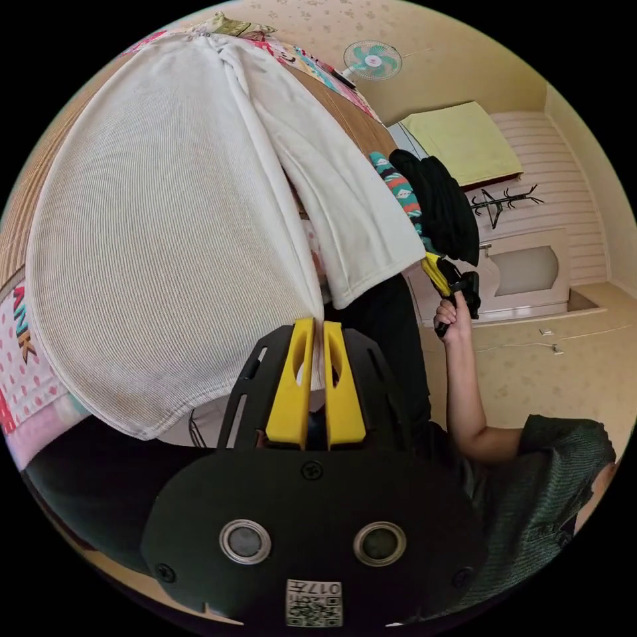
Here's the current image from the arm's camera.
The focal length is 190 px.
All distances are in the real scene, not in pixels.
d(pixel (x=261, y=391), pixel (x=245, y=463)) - 3.2 centimetres.
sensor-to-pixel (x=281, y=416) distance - 6.8 centimetres.
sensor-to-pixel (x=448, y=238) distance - 46.1 centimetres.
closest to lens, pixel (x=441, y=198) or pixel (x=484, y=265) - Pixel (x=441, y=198).
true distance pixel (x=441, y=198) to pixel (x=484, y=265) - 190.1 centimetres.
